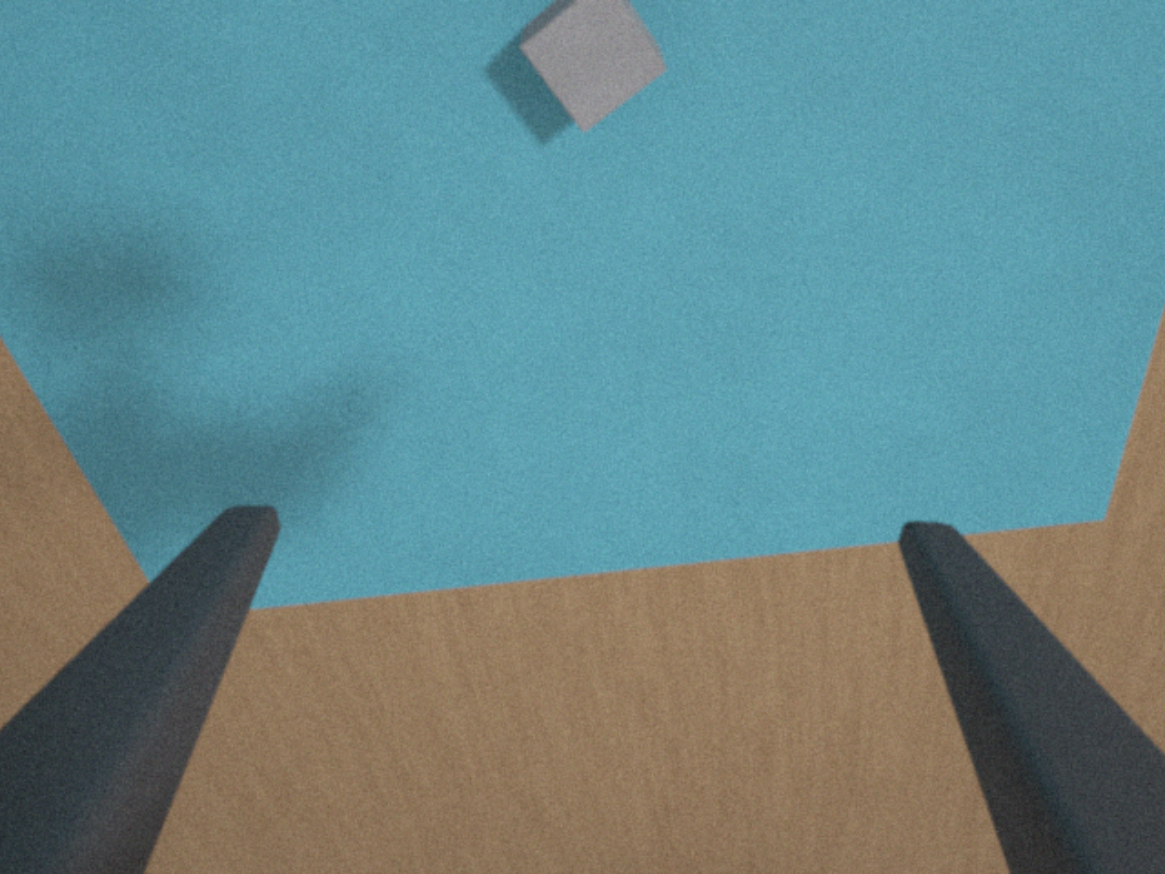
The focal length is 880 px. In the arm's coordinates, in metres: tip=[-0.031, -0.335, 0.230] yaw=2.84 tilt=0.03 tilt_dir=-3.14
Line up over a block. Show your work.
Block: pixel (592, 55)
Going straight down, the gripper lands at: (582, 72)
Gap right in the image ~ 0.003 m
Gap up in the image ~ 0.006 m
Image right, in the arm's axes = (cos(yaw), sin(yaw)) = (cos(2.84), sin(2.84)) = (-0.955, 0.297)
Image up, in the arm's axes = (-sin(yaw), cos(yaw)) = (-0.297, -0.955)
Move = gap right * image right + gap up * image up = 0.003 * (-0.955, 0.297) + 0.006 * (-0.297, -0.955) = (-0.005, -0.005) m
Target = tip + move = (-0.031, -0.335) + (-0.005, -0.005) = (-0.036, -0.340) m
Length of the move = sqrt((-0.005)**2 + (-0.005)**2) = 0.007 m
Lined up already (within 0.02 m)? 0.007 < 0.02, so yes
